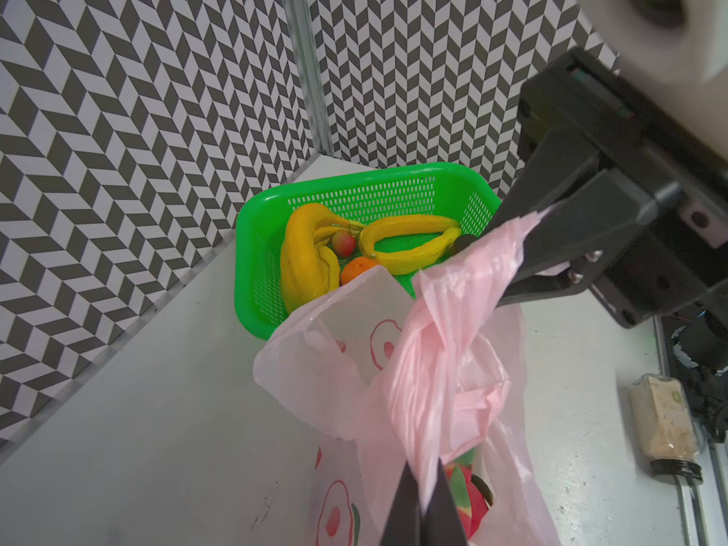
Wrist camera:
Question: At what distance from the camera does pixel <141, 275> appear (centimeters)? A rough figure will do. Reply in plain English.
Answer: Somewhere near 51 cm.

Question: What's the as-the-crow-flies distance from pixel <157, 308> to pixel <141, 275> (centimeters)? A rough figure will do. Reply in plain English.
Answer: 5 cm

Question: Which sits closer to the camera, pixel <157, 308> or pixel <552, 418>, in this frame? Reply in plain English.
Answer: The closer one is pixel <552, 418>.

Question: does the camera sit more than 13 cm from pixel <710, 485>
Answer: Yes

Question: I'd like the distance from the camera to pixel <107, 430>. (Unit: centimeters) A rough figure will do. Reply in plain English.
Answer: 40 cm, roughly.

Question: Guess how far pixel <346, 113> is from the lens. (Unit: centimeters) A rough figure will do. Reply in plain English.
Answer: It's 73 cm away.

